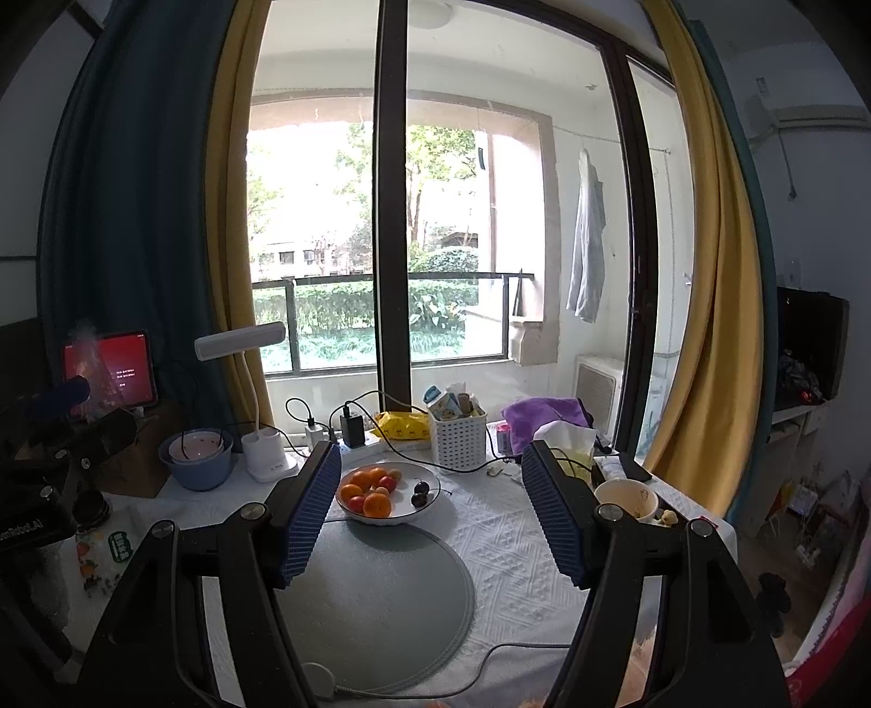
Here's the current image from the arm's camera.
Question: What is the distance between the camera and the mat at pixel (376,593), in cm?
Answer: about 33.5 centimeters

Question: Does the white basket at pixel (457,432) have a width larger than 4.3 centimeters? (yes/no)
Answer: yes

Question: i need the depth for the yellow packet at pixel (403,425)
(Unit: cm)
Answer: about 71.1 centimeters

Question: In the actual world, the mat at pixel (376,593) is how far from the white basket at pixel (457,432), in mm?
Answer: about 329 millimeters

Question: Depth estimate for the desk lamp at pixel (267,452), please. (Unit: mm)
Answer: about 608 millimeters

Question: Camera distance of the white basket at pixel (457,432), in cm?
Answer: about 60.2 centimeters

